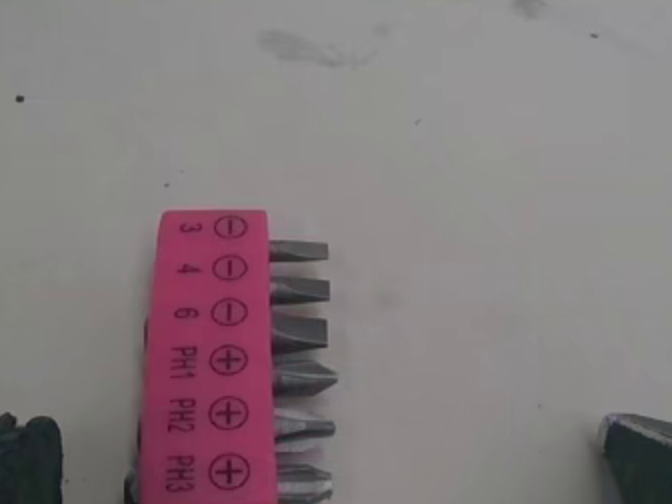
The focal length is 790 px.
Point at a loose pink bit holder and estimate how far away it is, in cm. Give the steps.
Pixel: (211, 377)
Edge pixels: (145, 373), (335, 380)
Size in the image = √((335 − 145)² + (380 − 373)²) = 190 px
Physical size ≈ 2.4 cm
Distance = focal length × physical size / size in the image = 790 × 2.4 / 190 = 10.0 cm
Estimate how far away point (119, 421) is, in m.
0.100
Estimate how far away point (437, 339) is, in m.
0.108
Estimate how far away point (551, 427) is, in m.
0.101
